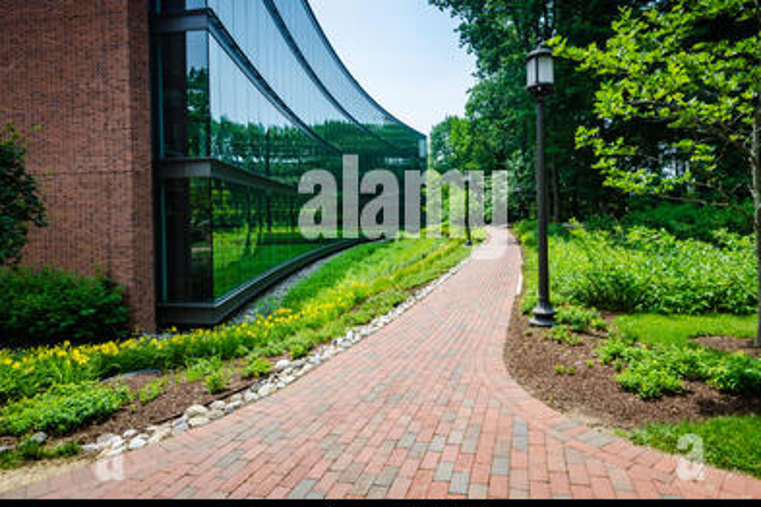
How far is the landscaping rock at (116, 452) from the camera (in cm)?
325.4
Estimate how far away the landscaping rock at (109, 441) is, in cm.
344.9
